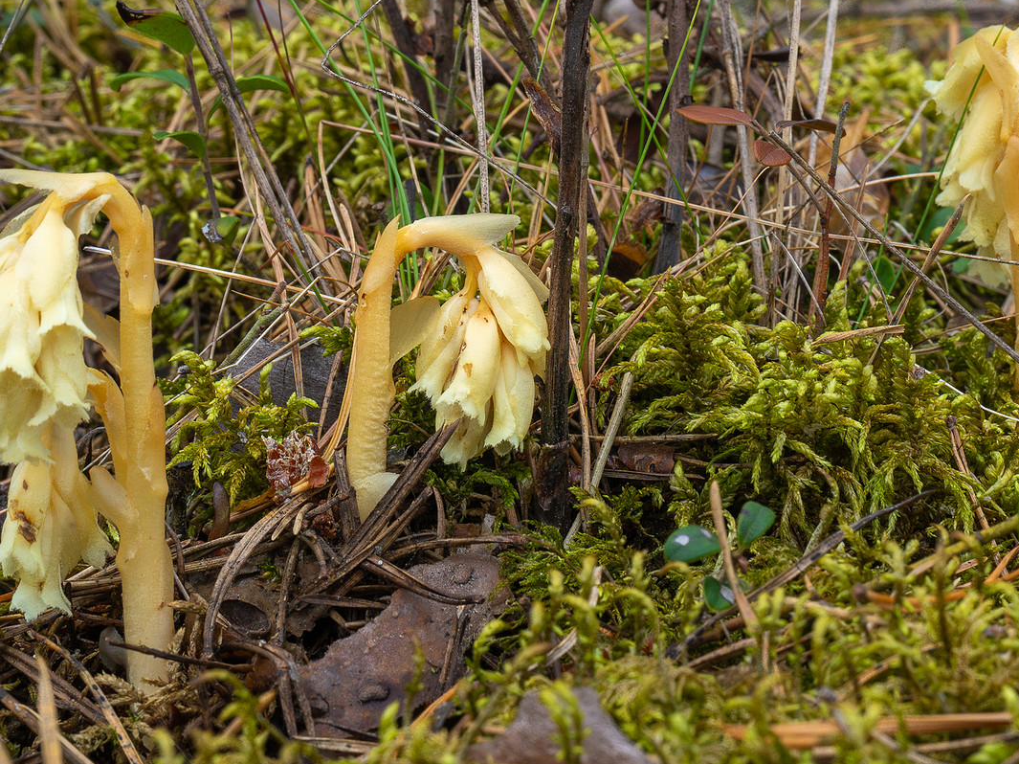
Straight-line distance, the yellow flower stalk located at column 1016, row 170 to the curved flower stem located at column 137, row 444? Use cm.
18.8
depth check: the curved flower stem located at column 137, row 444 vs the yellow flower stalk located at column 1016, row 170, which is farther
yellow flower stalk
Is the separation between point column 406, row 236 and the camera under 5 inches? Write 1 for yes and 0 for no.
0
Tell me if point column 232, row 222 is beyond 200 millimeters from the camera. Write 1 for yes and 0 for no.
1
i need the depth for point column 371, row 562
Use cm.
26.5
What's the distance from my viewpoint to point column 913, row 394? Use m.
0.288
